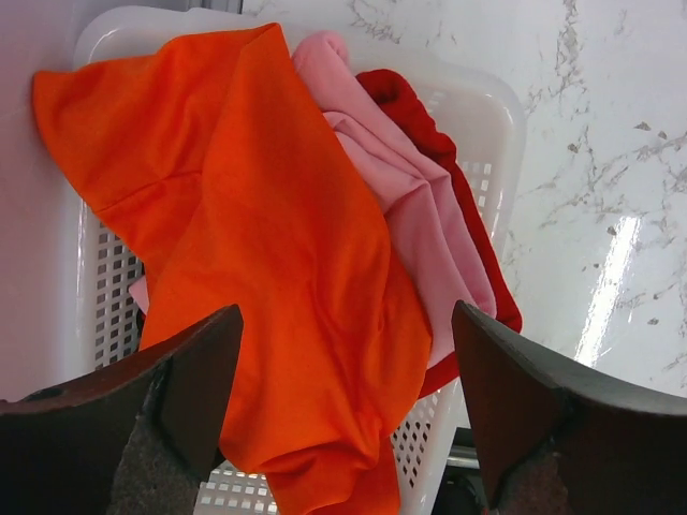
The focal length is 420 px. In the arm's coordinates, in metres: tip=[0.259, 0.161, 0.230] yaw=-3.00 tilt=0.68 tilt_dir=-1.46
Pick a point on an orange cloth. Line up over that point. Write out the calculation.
Orange cloth: pixel (196, 145)
Going straight down, the gripper lands at: (343, 257)
Error right in the image ≈ -0.088 m
Error up in the image ≈ 0.065 m
Image right, in the arm's axes = (cos(yaw), sin(yaw)) = (cos(-3.00), sin(-3.00)) = (-0.990, -0.141)
Image up, in the arm's axes = (-sin(yaw), cos(yaw)) = (0.141, -0.990)
Move = error right · image right + error up · image up = -0.088 · (-0.990, -0.141) + 0.065 · (0.141, -0.990) = (0.096, -0.052) m
New position = tip + move = (0.259, 0.161) + (0.096, -0.052) = (0.355, 0.109) m
Distance to move = √(0.096² + (-0.052)²) = 0.109 m
Lined up before the move (within 0.02 m)? 0.109 ≥ 0.02, so no
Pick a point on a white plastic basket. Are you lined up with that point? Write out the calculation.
White plastic basket: pixel (470, 104)
Going straight down, the gripper lands at: (343, 257)
Error right in the image ≈ 0.078 m
Error up in the image ≈ 0.089 m
Image right, in the arm's axes = (cos(yaw), sin(yaw)) = (cos(-3.00), sin(-3.00)) = (-0.990, -0.141)
Image up, in the arm's axes = (-sin(yaw), cos(yaw)) = (0.141, -0.990)
Move = error right · image right + error up · image up = 0.078 · (-0.990, -0.141) + 0.089 · (0.141, -0.990) = (-0.065, -0.099) m
New position = tip + move = (0.259, 0.161) + (-0.065, -0.099) = (0.194, 0.062) m
Distance to move = √((-0.065)² + (-0.099)²) = 0.118 m
Lined up (within 0.02 m)? 0.118 ≥ 0.02, so no
